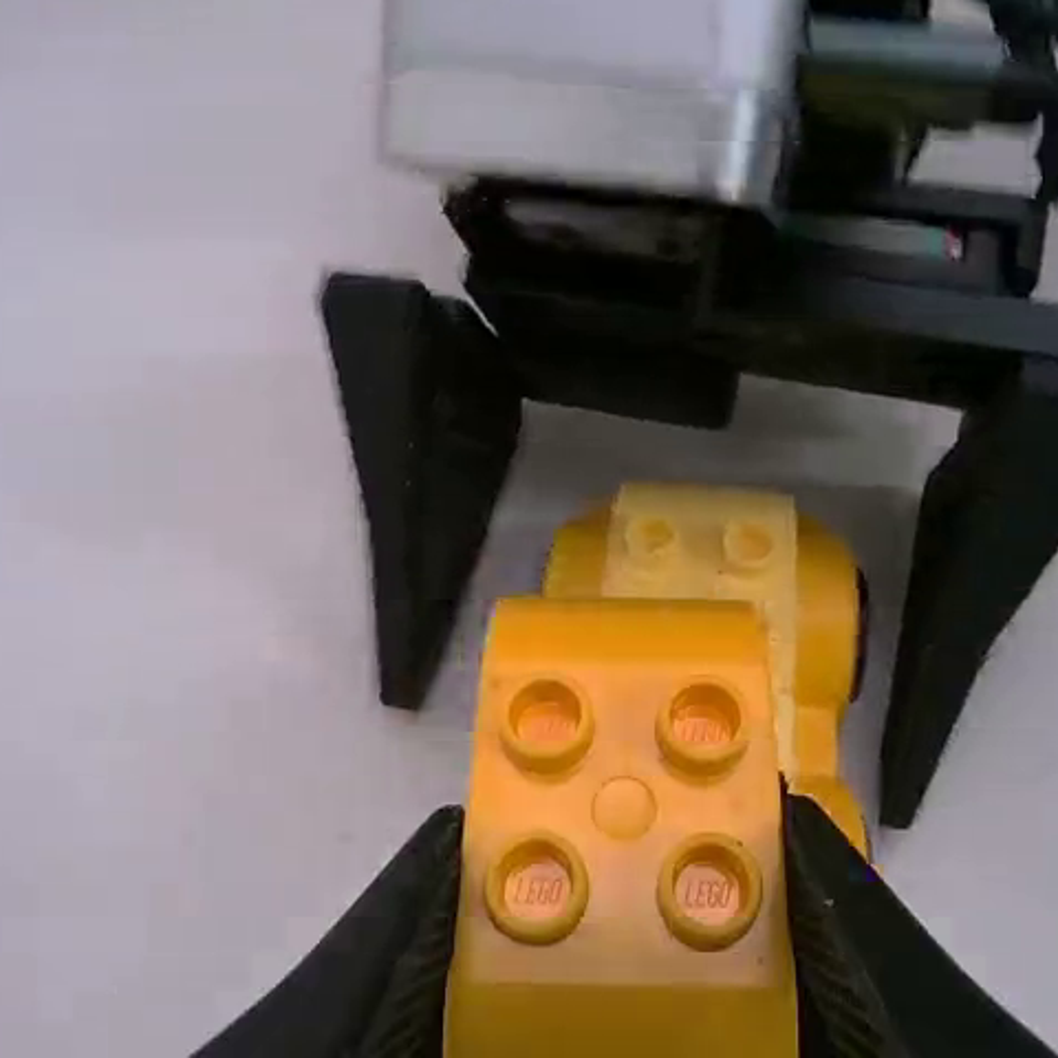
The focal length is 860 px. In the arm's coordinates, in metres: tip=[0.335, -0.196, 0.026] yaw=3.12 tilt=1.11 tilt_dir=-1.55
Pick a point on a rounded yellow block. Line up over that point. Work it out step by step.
Rounded yellow block: pixel (624, 761)
Where the gripper would land: (624, 849)
Error right in the picture ≈ 0.001 m
Error up in the picture ≈ 0.005 m
Picture right, in the arm's axes = (cos(yaw), sin(yaw)) = (cos(3.12), sin(3.12)) = (-1.000, 0.022)
Picture up, in the arm's axes = (-sin(yaw), cos(yaw)) = (-0.022, -1.000)
Move = error right · picture right + error up · picture up = 0.001 · (-1.000, 0.022) + 0.005 · (-0.022, -1.000) = (-0.001, -0.005) m
Target = tip + move = (0.335, -0.196) + (-0.001, -0.005) = (0.334, -0.201) m
Distance to move = √((-0.001)² + (-0.005)²) = 0.005 m
Already lined up (within 0.02 m)? 0.005 < 0.02, so yes
